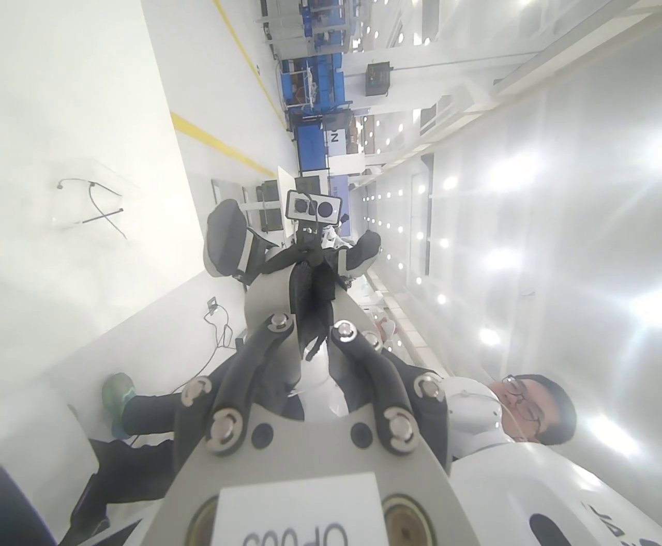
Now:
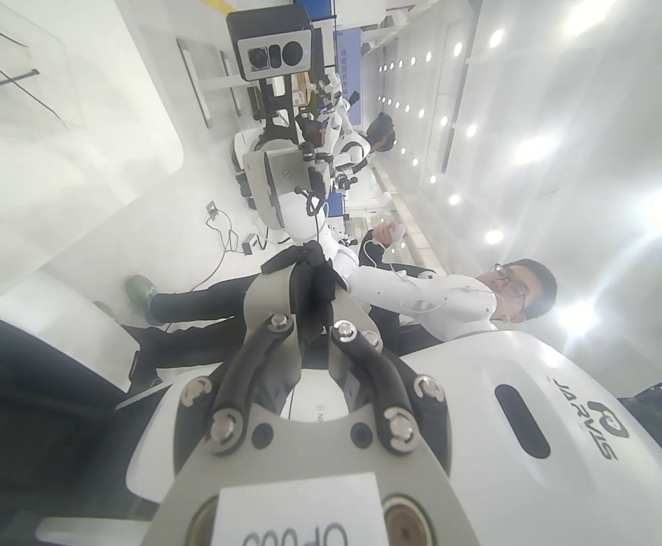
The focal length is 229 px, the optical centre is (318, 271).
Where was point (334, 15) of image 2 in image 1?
[328, 168]
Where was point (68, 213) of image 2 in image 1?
[101, 311]
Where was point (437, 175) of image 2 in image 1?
[422, 277]
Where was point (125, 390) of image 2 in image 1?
[58, 538]
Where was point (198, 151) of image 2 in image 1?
hidden
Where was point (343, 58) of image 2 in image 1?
[334, 192]
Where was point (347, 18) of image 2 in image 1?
[337, 169]
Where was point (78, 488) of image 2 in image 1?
out of view
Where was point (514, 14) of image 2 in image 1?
[458, 171]
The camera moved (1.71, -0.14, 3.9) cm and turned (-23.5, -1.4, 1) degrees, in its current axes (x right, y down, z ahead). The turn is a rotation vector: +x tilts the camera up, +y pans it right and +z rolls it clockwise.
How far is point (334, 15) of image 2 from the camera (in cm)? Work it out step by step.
Match in image 1: (328, 168)
Lens distortion: small
With the camera's turn undone = (328, 168) rotated by (23.5, 1.4, -1) degrees = (335, 19)
Parallax in y = 19 − 15 = 4 px, too small to triangulate
Depth ≈ 445.3 cm
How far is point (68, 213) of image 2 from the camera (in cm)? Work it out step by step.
Match in image 1: (101, 311)
Lens distortion: small
With the camera's turn undone = (101, 311) rotated by (23.5, 1.4, -1) degrees = (109, 220)
Parallax in x = 109 − 68 = 41 px
Pixels from centre = 109 − 318 = -209 px
Depth = (focal length × move right − pixels from centre × move ahead) ÷ parallax = (229 × 1.71 − (-209) × 3.9) ÷ 41 = (391.59 − (-815.1)) ÷ 41 = 1206.69 ÷ 41 = 29.4 cm
